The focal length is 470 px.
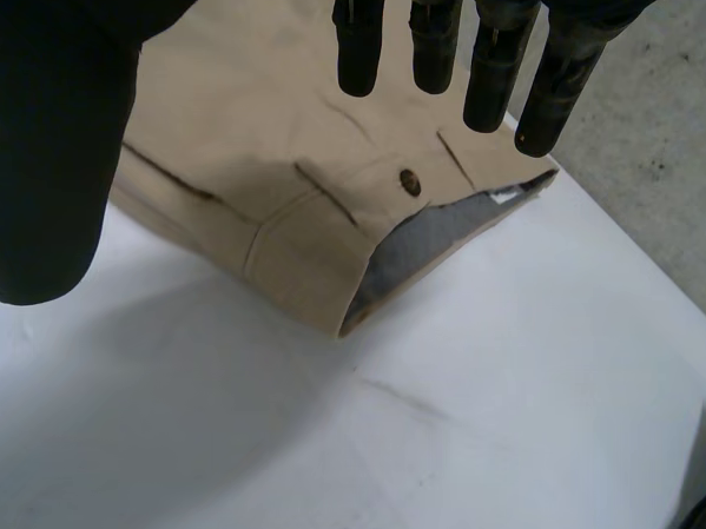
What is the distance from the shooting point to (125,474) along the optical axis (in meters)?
0.126

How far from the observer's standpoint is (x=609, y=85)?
0.559 m

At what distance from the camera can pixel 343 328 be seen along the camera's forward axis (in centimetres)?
20.4

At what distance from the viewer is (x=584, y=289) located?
0.379 metres

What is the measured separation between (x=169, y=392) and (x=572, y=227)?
0.427 metres

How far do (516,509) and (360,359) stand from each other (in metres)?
0.090

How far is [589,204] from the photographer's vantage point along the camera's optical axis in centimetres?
56.5

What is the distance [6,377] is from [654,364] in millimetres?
413

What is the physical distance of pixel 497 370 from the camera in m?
0.247

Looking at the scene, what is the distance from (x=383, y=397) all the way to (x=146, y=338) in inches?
3.76

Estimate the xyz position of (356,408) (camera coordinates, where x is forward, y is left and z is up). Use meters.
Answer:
(0.182, -0.001, -0.056)

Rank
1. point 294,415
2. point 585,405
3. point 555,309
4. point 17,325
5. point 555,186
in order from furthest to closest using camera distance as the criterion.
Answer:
point 555,186 > point 555,309 > point 585,405 > point 294,415 > point 17,325

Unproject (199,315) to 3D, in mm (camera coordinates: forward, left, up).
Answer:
(169, 56, -19)

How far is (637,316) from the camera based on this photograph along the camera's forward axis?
1.350 feet

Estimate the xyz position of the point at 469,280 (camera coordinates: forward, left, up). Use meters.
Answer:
(0.286, -0.071, -0.010)

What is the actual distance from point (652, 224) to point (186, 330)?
587 mm

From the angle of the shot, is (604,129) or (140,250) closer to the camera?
(140,250)

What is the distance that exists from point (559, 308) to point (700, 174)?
338 mm

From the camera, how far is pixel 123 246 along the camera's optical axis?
0.169m

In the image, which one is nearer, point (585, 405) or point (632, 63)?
point (585, 405)

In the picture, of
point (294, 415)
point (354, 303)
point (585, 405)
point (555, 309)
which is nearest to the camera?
point (294, 415)

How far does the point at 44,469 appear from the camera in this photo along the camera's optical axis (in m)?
0.117

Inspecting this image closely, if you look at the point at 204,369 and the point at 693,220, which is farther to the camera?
the point at 693,220
